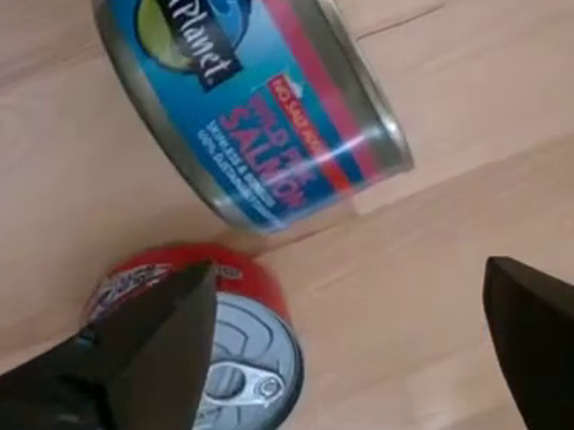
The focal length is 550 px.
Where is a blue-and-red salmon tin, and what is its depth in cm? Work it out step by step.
Position in the image: (251, 71)
Edges: (143, 121), (336, 17)
Apparent size = √((336 − 143)² + (121 − 17)²) = 219 px
Actual size ≈ 4.4 cm
Depth = focal length × actual size / apparent size = 550 × 4.4 / 219 = 11.1 cm
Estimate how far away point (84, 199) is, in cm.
19.9
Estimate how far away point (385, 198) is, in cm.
21.9
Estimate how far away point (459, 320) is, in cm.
25.5
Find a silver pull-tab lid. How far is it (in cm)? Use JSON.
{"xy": [246, 338], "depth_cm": 19.8}
